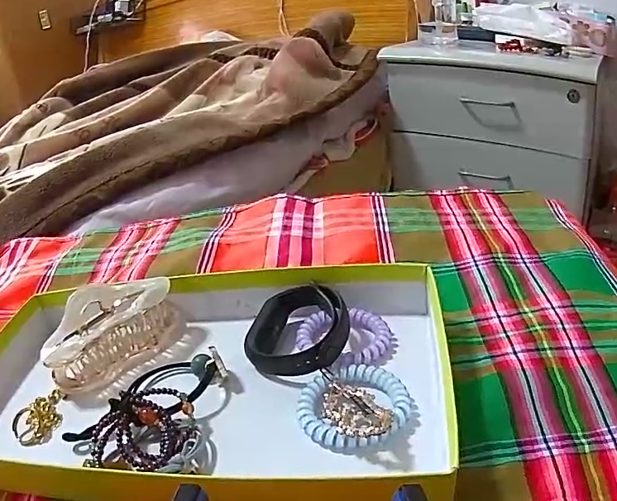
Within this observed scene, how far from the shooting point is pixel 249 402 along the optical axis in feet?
0.832

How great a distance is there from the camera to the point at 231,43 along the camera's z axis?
4.592ft

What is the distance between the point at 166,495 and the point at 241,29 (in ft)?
5.283

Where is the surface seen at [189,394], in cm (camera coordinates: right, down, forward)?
(-6.0, 7.1, 24.4)

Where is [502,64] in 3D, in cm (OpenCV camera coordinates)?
(32.9, -33.8, 80.4)

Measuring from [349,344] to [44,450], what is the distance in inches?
7.26

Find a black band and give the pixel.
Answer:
[296, 330]

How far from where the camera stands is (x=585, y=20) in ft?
3.034

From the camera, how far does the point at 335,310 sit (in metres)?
0.275

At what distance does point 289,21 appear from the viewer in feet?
4.731

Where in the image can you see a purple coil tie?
[370,334]

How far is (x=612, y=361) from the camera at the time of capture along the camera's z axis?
24.9cm

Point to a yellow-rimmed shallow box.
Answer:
(217, 491)

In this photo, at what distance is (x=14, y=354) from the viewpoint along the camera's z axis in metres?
0.305

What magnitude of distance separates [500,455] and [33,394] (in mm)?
277

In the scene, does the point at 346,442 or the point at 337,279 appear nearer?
the point at 346,442

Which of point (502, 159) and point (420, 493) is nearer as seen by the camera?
point (420, 493)

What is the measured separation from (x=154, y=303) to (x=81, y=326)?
5.0 centimetres

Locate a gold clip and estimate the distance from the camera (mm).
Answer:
(356, 406), 229 mm

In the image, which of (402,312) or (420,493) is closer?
(420,493)

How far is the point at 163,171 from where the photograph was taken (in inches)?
26.78
